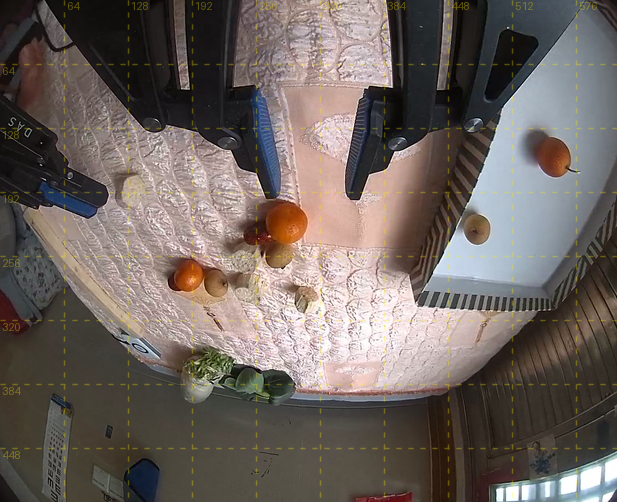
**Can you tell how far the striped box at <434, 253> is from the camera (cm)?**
18.2 cm

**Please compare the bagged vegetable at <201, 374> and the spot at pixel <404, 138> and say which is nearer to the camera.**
the spot at pixel <404, 138>

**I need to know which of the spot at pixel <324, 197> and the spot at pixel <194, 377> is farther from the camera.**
the spot at pixel <194, 377>

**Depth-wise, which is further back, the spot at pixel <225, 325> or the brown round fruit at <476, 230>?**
the spot at pixel <225, 325>

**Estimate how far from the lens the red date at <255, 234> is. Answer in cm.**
20.5 cm

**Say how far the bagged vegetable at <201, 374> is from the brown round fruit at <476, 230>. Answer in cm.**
45.2 cm

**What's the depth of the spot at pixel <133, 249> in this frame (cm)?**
25.4 cm

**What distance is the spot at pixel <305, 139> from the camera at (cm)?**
16.2 cm

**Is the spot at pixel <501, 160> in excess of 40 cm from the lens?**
no

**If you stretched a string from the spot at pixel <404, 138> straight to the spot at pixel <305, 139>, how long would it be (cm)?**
10.0 cm

